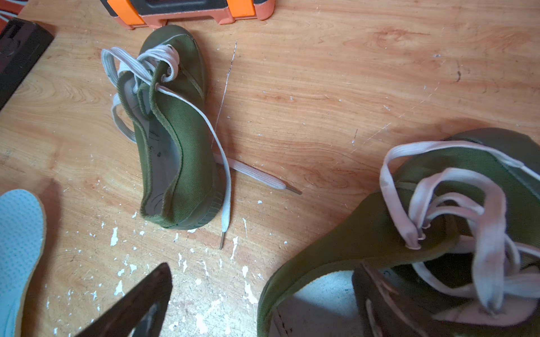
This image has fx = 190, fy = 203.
[INFO] the green shoe seen at (x=158, y=81) lateral position vs fingertips: Left: 101 mm
[INFO] end effector advance needed to reach the green shoe seen at (x=158, y=81): 127 mm
[INFO] the green shoe seen at (x=158, y=81) up/down from approach axis (gripper frame): Up: 74 mm
